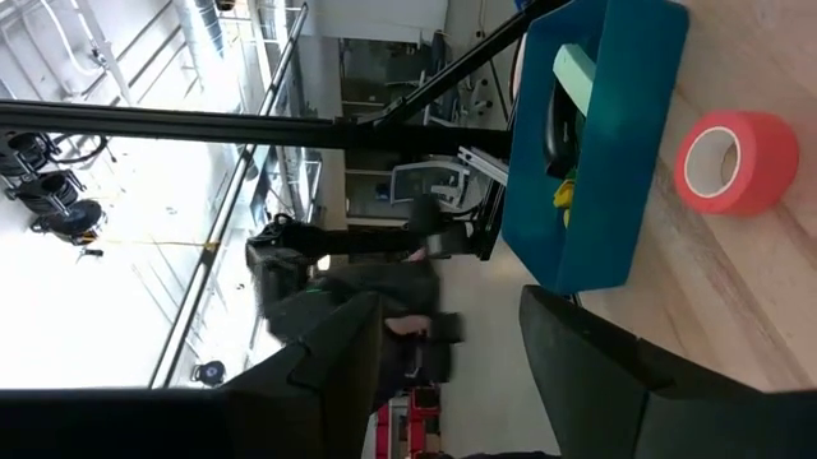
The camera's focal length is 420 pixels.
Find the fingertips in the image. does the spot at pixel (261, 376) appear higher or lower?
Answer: The spot at pixel (261, 376) is lower in the image.
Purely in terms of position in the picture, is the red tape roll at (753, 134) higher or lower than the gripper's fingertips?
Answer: In the picture, the red tape roll at (753, 134) appears higher than the gripper's fingertips.
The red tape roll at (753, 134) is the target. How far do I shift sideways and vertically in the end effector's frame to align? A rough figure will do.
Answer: Move the gripper 18 centimeters to the right and 3 centimeters up.
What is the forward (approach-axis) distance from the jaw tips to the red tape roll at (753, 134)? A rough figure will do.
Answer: Close to 13 centimeters.
